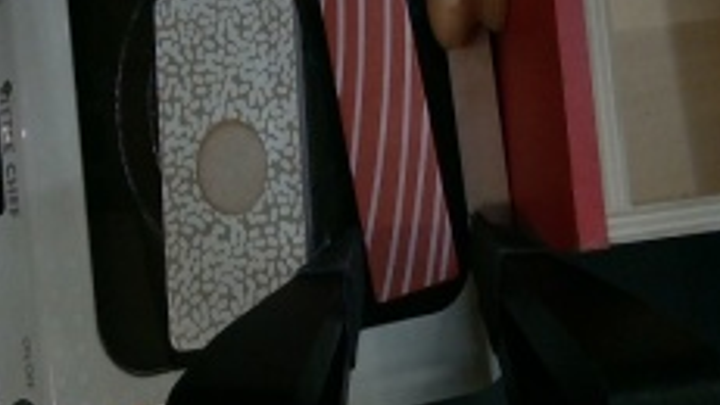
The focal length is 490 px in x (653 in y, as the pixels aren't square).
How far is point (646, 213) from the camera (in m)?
0.104
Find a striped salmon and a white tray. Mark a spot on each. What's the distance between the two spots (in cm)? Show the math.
Striped salmon: pixel (394, 119), depth ≈ 14.9 cm
White tray: pixel (57, 104), depth ≈ 15.1 cm
Offset across the image ≈ 10.5 cm
Depth offset = 15.1 − 14.9 = 0.2 cm
Straight-line distance = √(offset across the image² + depth offset²) = √(10.5² + 0.2²) = 10.5 cm
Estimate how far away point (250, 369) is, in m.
0.079
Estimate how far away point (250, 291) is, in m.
0.137
